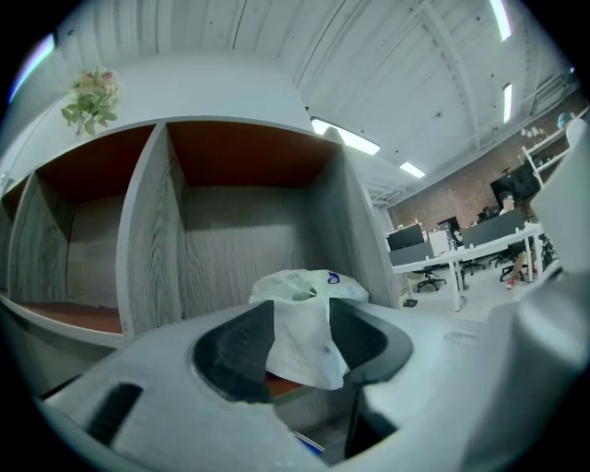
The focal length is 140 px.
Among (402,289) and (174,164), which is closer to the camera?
(174,164)

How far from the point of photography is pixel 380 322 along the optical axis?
0.064 metres

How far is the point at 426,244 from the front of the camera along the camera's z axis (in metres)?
1.492

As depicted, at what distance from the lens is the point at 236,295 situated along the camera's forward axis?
18.8 centimetres

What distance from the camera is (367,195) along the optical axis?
177 mm

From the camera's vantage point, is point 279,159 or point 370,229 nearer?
point 370,229

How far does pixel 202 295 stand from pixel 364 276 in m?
0.232

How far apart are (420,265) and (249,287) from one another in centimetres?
224.8

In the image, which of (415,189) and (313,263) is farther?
(415,189)

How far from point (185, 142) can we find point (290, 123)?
355mm

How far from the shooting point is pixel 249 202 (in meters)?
0.240

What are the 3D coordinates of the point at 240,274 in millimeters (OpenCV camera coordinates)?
(-88, 60, 200)

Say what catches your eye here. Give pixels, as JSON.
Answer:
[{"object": "pack", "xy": [309, 291]}]

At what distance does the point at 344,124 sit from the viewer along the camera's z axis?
5.330 ft

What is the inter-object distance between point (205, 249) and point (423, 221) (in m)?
5.322

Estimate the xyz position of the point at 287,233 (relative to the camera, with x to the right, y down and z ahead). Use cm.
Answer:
(-1.9, -0.3, 25.2)

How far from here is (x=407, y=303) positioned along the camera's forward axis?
201.4cm

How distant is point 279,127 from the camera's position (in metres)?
0.150
